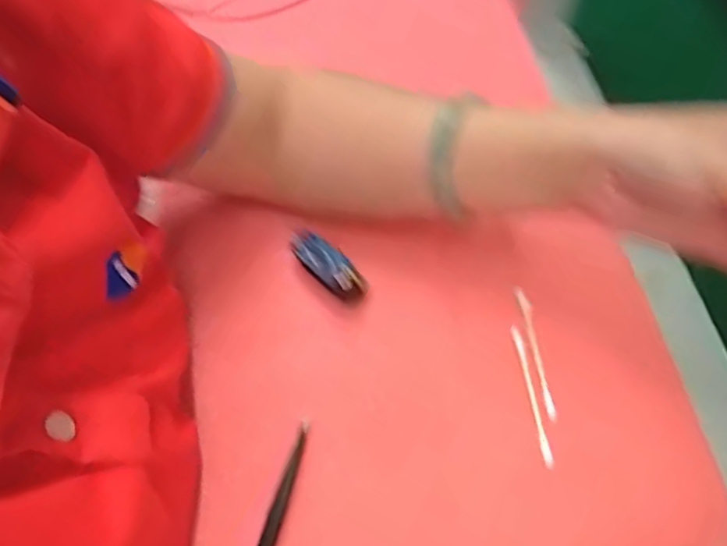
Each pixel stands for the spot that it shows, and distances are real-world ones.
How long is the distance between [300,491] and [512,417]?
0.381 ft

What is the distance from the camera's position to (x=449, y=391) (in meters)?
0.339

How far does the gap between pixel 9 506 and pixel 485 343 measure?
236mm

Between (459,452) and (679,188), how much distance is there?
0.542ft

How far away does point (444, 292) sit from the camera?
36.1 cm

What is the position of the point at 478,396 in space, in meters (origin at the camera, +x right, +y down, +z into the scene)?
(0.062, 0.067, 0.335)

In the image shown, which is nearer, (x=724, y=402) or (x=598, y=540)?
(x=598, y=540)

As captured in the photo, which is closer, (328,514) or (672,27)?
(328,514)

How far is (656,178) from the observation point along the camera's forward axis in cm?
27.2

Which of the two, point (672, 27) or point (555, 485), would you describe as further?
point (672, 27)

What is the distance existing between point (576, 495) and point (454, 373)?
86 mm

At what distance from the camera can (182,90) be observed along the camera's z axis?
0.306 meters

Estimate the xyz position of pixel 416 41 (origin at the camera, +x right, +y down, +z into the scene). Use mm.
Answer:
(52, -224, 604)

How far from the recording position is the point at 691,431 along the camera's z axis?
31.0 cm

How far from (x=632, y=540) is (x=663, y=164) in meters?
0.168

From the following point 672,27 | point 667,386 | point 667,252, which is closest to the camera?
point 667,386

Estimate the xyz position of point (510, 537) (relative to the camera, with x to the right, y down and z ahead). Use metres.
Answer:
(0.070, 0.126, 0.297)

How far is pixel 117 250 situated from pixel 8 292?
0.222ft

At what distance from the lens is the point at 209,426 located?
34.1cm

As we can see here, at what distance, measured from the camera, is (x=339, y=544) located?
0.998 feet

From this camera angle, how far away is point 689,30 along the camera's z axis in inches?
25.20

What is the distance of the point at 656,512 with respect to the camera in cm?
28.7

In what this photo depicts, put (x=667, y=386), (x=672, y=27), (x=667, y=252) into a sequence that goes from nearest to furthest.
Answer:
(x=667, y=386) < (x=667, y=252) < (x=672, y=27)
